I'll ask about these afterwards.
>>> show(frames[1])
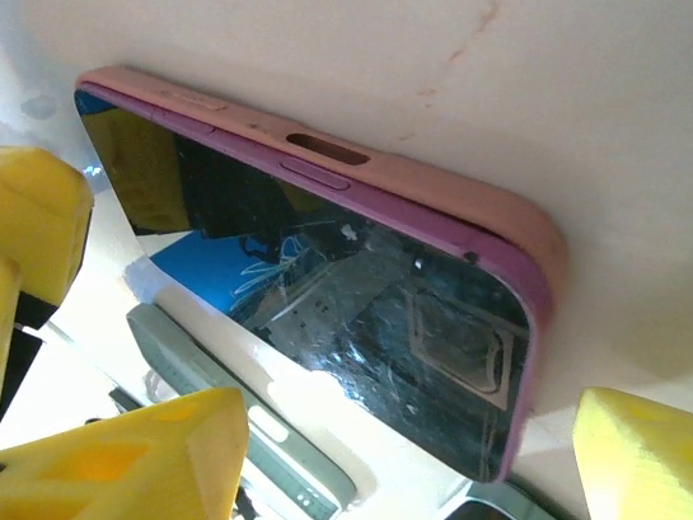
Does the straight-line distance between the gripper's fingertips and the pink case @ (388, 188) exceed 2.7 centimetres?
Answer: Yes
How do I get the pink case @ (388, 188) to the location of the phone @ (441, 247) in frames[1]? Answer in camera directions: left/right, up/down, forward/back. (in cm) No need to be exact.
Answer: 1 centimetre right, 1 centimetre down, 1 centimetre back
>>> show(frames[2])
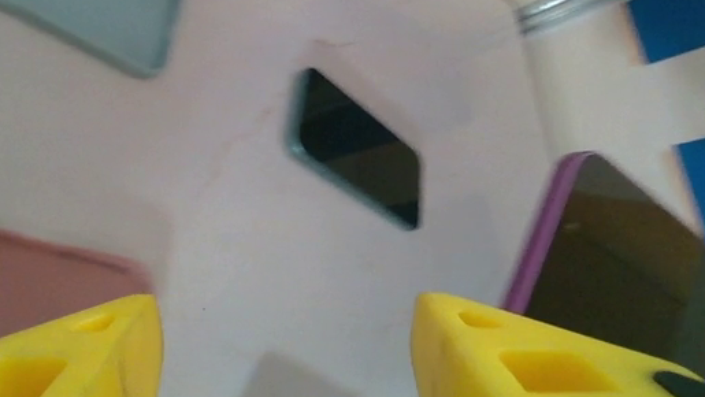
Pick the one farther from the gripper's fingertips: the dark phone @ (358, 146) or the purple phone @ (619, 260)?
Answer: The dark phone
